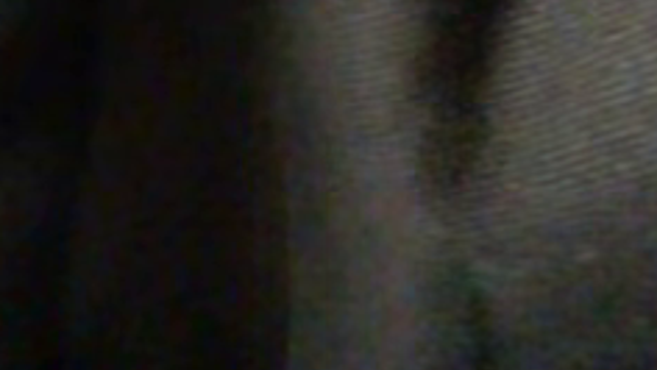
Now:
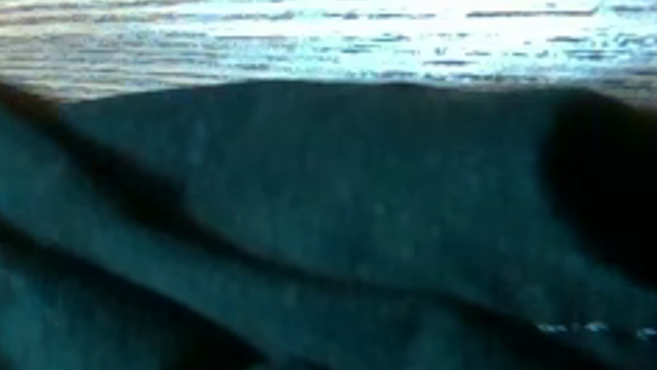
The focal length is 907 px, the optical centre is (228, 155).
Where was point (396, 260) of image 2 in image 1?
moved
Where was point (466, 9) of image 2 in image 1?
out of view
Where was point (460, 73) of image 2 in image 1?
out of view
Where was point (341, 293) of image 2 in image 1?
moved
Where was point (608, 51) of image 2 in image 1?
out of view
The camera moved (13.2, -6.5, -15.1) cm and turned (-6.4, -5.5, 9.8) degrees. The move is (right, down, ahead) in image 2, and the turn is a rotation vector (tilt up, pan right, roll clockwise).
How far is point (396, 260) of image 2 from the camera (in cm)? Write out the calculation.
Match in image 1: it moved, so can't triangulate
Estimated depth ~ 8.1 cm
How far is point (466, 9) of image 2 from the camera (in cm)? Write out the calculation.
Match in image 1: out of view, so can't triangulate
Estimated depth ~ 7.6 cm
